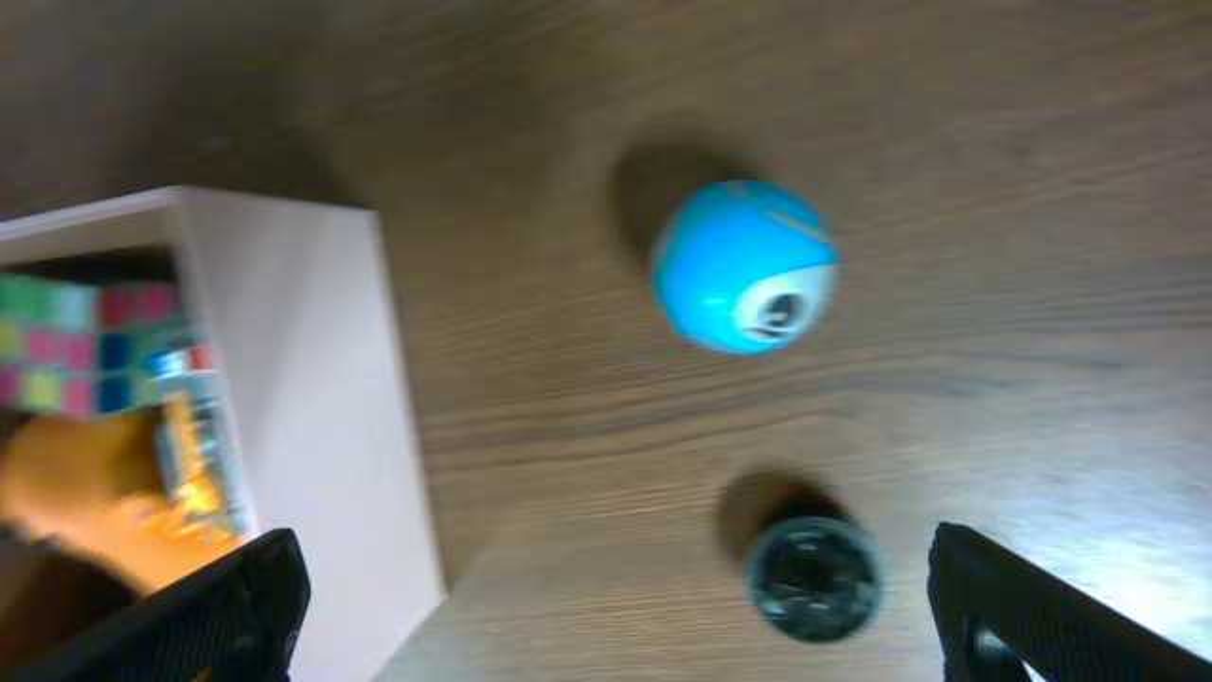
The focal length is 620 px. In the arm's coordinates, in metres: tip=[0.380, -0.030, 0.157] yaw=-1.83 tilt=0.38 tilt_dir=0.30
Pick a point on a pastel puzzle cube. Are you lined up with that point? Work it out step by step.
Pastel puzzle cube: pixel (82, 330)
Spot straight below the gripper: (684, 380)
Gap right in the picture ≈ -0.242 m
Gap up in the picture ≈ 0.020 m
Picture right, in the arm's axes = (cos(yaw), sin(yaw)) = (cos(-1.83), sin(-1.83)) = (-0.256, -0.967)
Picture up, in the arm's axes = (-sin(yaw), cos(yaw)) = (0.967, -0.256)
Move = gap right · picture right + gap up · picture up = -0.242 · (-0.256, -0.967) + 0.020 · (0.967, -0.256) = (0.081, 0.229) m
New position = tip + move = (0.380, -0.030) + (0.081, 0.229) = (0.461, 0.199) m
Distance to move = √(0.081² + 0.229²) = 0.243 m
Lined up (within 0.02 m)? 0.243 ≥ 0.02, so no
